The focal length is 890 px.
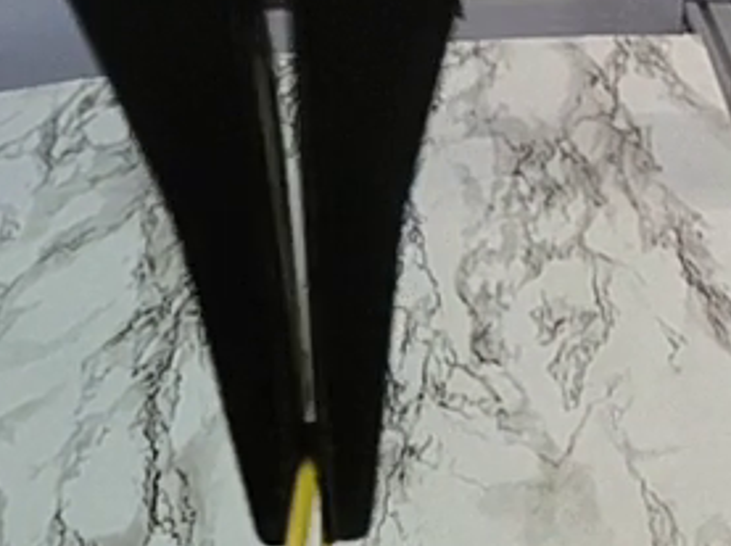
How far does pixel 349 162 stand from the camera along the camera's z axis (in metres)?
0.08

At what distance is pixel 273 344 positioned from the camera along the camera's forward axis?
82mm

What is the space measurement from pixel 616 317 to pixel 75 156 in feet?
1.30

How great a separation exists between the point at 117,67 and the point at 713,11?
0.68 meters

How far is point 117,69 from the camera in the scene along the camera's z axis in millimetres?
75

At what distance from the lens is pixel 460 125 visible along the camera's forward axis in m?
0.58

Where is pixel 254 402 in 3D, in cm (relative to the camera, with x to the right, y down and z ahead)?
(-1.1, 1.2, 8.4)

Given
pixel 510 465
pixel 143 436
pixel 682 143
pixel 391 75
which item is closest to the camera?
pixel 391 75

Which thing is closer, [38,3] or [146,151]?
[146,151]

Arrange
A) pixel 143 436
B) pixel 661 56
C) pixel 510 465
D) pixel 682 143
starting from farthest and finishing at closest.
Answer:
1. pixel 661 56
2. pixel 682 143
3. pixel 143 436
4. pixel 510 465

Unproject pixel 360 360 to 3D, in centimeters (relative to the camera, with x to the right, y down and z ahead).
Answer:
(0.0, 0.8, 8.3)

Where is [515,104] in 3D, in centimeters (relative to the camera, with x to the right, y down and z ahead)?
(10.1, -11.2, 58.5)

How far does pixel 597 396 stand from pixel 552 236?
4.45 inches

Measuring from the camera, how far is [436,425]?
0.41 m

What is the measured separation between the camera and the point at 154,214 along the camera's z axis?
1.829 ft

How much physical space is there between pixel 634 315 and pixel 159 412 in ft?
0.81

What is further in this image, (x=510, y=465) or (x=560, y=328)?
(x=560, y=328)

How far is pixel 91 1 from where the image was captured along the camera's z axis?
7.3cm

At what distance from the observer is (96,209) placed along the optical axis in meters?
0.57

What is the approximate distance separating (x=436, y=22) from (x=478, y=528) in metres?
0.33

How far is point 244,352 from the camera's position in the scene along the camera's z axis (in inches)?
3.25

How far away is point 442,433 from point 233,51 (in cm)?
34.8

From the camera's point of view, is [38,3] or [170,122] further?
[38,3]
